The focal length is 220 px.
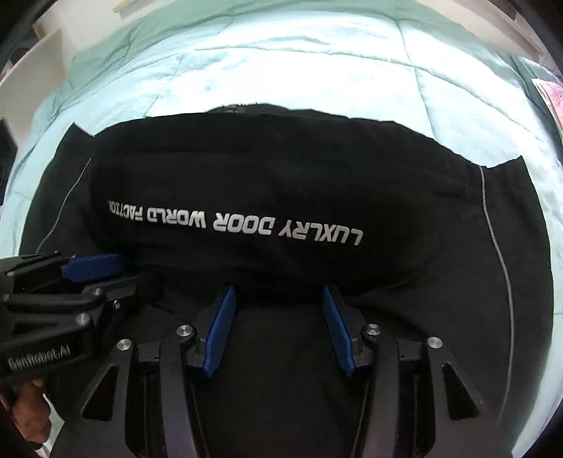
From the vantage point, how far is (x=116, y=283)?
90mm

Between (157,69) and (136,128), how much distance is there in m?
0.203

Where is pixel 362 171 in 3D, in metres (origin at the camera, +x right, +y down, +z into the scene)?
(0.036, -0.028, 0.087)

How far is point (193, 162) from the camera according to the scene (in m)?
0.093

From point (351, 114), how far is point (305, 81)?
0.188ft

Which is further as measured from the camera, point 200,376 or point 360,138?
point 360,138

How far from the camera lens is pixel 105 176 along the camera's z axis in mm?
93

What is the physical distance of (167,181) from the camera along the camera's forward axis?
0.093 meters

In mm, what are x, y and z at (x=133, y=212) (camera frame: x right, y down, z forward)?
(-79, -11, 96)

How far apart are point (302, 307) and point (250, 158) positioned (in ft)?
0.264

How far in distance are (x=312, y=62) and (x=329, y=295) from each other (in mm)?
217

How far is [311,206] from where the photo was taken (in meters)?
0.089

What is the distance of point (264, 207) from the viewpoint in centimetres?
9.1

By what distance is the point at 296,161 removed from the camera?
9.0 cm

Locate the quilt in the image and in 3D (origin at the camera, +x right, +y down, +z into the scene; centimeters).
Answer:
[282, 63], at (0.2, -17.6, 17.3)

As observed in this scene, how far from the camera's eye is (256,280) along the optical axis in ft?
0.340

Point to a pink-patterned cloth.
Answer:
(552, 95)

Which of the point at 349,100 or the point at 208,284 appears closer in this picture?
the point at 208,284

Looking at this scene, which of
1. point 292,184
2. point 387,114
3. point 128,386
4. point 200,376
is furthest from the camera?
point 387,114

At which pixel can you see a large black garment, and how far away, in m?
[282,169], 0.089 m
